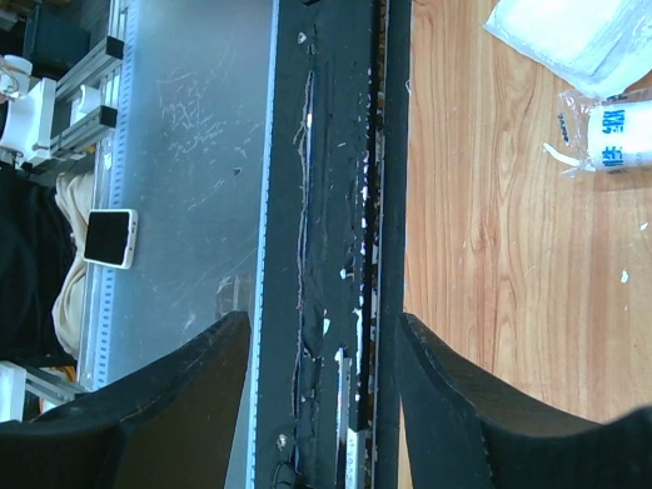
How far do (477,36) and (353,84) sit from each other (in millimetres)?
109

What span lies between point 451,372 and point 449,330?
8.52 inches

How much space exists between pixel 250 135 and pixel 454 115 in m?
0.230

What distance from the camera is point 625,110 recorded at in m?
0.220

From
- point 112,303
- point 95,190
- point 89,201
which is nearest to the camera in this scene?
point 112,303

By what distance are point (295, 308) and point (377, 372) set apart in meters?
0.093

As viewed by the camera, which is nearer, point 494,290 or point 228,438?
point 228,438

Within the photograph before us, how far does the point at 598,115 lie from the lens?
0.230 m

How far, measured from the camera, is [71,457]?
0.177ft

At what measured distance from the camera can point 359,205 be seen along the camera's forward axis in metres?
0.374

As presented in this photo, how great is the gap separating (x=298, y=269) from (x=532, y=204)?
7.91 inches

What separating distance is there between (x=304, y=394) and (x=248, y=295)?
0.375 ft

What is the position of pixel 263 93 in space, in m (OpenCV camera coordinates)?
(-0.060, -0.147, 0.480)

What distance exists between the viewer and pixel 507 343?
277mm

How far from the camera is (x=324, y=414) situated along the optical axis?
1.224ft

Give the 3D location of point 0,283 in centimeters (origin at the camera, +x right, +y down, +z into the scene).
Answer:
(-71.8, 8.6, 108.6)

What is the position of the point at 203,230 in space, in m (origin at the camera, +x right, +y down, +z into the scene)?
(-0.132, -0.014, 0.530)

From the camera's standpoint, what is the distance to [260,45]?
49.4 cm

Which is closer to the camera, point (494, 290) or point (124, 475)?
point (124, 475)

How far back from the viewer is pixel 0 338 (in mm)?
1037

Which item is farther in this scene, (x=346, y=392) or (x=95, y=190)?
(x=95, y=190)

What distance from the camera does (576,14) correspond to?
0.259 metres

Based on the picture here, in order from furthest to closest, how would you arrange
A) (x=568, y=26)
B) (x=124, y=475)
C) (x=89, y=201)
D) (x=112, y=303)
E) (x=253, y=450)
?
1. (x=89, y=201)
2. (x=112, y=303)
3. (x=253, y=450)
4. (x=568, y=26)
5. (x=124, y=475)
